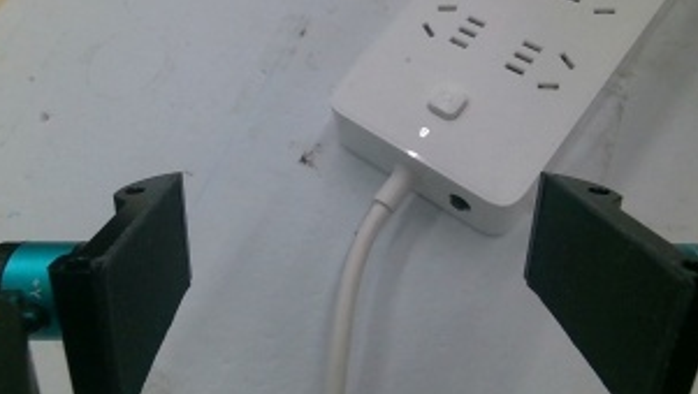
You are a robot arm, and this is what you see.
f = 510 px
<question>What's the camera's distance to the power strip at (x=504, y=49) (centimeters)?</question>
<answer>approximately 21 cm</answer>
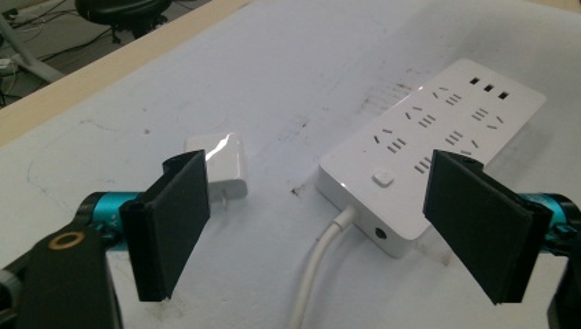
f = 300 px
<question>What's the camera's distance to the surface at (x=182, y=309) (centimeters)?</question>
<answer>approximately 19 cm</answer>
